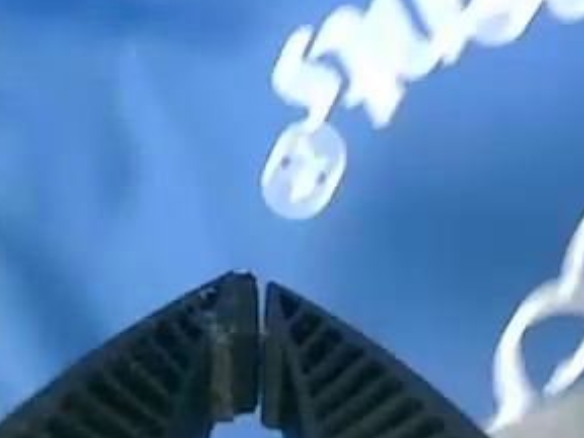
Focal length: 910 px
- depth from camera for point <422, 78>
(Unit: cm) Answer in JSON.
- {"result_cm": 16}
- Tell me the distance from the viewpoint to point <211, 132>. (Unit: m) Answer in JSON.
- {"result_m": 0.17}
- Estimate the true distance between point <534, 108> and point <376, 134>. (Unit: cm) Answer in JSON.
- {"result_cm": 3}
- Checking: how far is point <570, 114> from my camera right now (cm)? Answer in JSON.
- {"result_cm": 16}
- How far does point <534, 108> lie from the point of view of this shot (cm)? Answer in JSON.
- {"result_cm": 16}
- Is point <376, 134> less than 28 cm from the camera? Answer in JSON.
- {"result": true}
